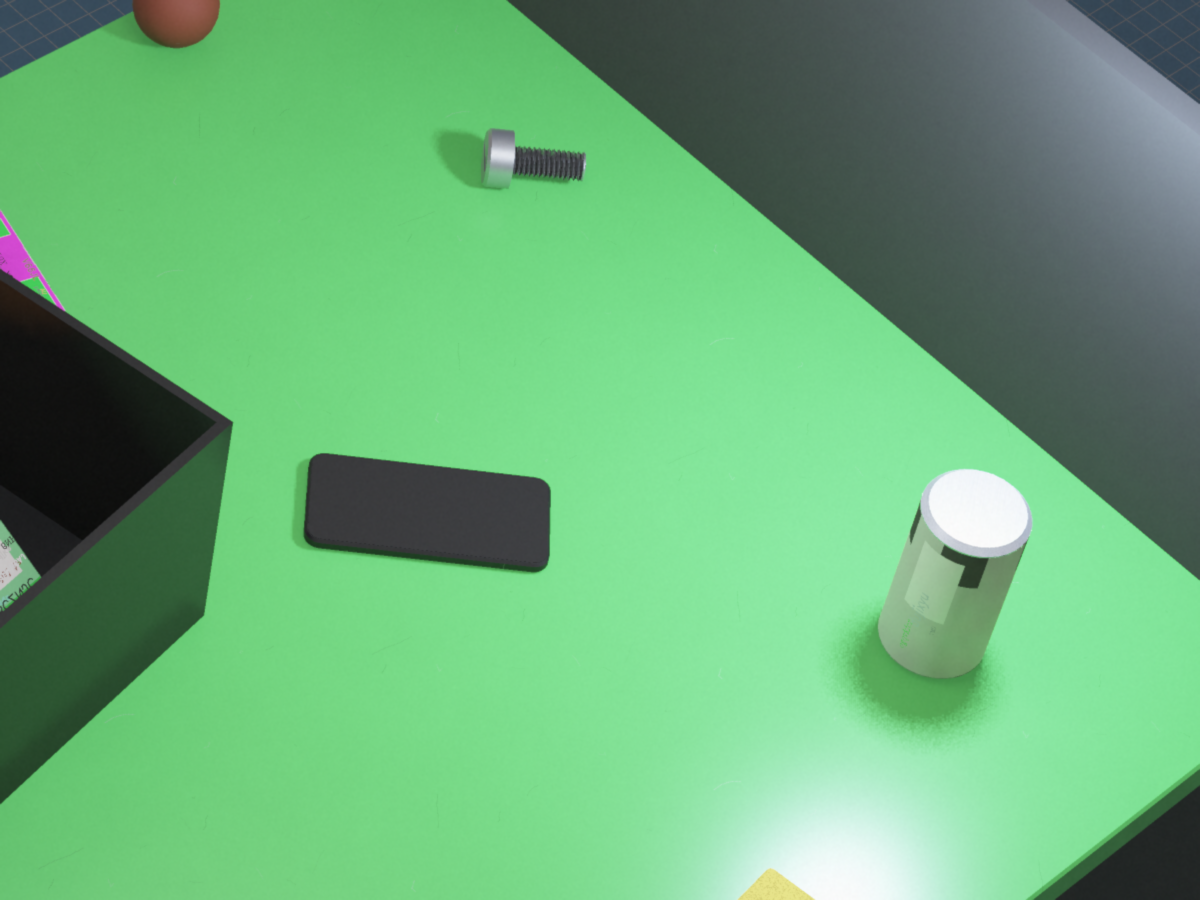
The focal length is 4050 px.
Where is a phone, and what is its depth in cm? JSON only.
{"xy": [427, 512], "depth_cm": 240.9}
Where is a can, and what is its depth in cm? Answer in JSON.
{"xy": [954, 573], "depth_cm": 232.5}
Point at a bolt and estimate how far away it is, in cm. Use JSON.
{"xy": [525, 160], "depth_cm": 259.7}
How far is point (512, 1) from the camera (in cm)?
272.5
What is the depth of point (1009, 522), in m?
2.327
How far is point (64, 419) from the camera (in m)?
2.297
